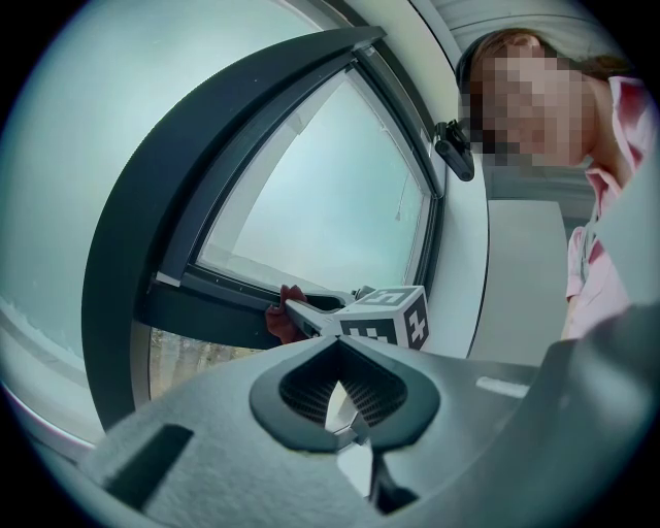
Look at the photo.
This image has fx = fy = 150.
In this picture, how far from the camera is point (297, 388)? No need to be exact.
3 inches.
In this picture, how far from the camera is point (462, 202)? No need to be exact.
29 inches.
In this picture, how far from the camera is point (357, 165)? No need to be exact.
18 inches.
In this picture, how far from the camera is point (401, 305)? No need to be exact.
5 inches.
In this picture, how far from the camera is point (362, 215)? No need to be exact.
19 inches.
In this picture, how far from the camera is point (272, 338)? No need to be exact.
10 inches.
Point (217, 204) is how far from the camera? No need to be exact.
7 inches.
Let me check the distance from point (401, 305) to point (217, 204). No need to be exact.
10 inches.
